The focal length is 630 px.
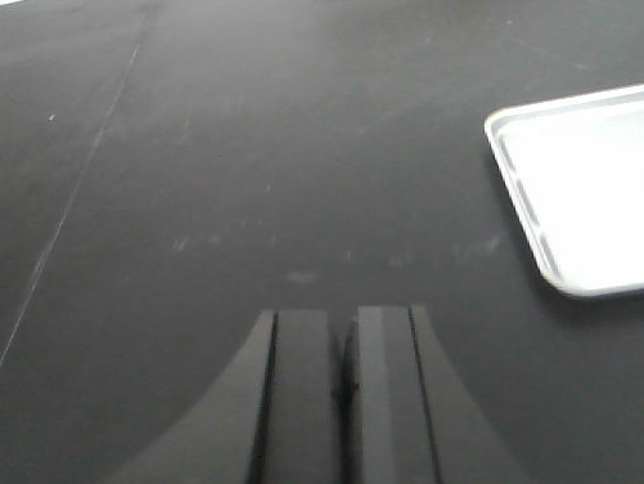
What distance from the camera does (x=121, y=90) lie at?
535mm

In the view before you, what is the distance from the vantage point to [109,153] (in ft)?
1.500

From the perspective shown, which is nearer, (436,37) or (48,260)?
(48,260)

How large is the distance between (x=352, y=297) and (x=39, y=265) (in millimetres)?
192

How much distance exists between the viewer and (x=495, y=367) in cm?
25.9

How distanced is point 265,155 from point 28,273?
0.506 ft

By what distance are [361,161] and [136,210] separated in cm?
14.2

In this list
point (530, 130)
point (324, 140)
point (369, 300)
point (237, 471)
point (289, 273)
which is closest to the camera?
point (237, 471)

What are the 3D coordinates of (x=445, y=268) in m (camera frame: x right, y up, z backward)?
(0.059, -0.012, -0.303)

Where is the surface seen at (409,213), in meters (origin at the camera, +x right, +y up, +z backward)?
(0.047, 0.016, -0.339)

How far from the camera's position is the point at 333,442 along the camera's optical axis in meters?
0.085

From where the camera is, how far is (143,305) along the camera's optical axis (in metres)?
0.332

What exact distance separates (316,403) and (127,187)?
1.165 ft

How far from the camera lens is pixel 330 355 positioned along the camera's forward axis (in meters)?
0.101

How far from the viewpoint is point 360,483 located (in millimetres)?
77

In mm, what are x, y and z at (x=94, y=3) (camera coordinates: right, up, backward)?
(-262, 276, -727)

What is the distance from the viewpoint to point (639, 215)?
29.9cm

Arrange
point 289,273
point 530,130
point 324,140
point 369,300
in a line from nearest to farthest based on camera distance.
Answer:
point 369,300 → point 289,273 → point 530,130 → point 324,140

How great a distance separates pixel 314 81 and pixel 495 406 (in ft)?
0.985

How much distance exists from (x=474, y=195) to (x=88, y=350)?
210 mm

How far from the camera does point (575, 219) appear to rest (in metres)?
0.307

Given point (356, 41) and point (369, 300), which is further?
point (356, 41)

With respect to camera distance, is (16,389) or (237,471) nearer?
(237,471)
